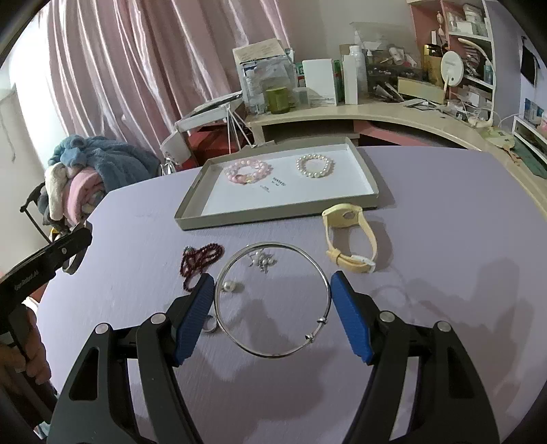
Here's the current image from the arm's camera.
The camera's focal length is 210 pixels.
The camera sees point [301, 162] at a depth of 38 cm.
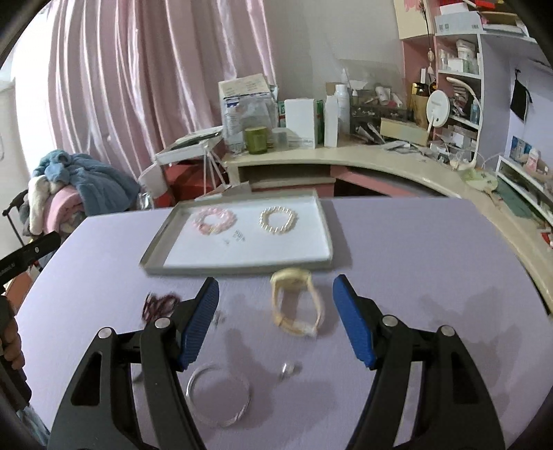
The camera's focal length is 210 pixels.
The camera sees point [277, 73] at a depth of 79 cm.
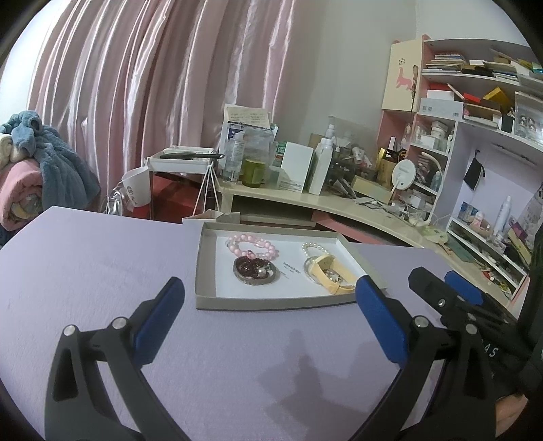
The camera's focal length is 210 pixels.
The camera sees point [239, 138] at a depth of 67 cm.
